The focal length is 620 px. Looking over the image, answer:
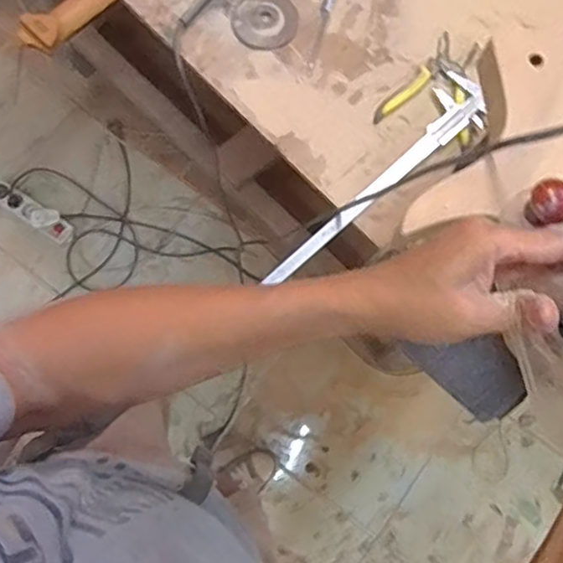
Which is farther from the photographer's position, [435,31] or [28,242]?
[28,242]

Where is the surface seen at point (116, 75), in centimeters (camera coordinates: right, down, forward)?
(-41.1, -51.4, 155.1)

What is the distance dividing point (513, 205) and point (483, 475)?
1.053 metres

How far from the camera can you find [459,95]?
0.810 m

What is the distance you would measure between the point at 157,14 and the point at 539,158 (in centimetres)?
57.3

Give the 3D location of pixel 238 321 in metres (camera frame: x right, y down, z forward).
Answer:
(-0.027, 0.025, 0.393)

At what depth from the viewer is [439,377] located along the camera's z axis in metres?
0.489

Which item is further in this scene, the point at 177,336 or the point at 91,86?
the point at 91,86

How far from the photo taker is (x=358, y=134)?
31.71 inches

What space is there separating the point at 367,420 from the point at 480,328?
106.8cm

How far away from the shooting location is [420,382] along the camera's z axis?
1.387m

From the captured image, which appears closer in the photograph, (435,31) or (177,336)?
(177,336)

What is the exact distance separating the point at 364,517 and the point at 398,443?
177 millimetres

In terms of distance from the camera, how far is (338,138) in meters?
0.805

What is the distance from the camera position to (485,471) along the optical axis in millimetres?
1361

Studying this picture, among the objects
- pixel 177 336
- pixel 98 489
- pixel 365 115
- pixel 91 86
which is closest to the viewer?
pixel 177 336

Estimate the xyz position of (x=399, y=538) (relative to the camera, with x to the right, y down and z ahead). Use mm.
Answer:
(255, 557, 1350)

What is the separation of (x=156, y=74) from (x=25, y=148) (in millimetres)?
372

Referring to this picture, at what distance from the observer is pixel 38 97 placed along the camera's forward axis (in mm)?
1542

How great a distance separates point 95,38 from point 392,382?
1089 millimetres

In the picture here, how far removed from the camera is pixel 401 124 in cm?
80.9

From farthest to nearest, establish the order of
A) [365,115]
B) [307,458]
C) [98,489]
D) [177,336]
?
[307,458] → [365,115] → [98,489] → [177,336]

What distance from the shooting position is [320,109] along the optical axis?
82.0 centimetres
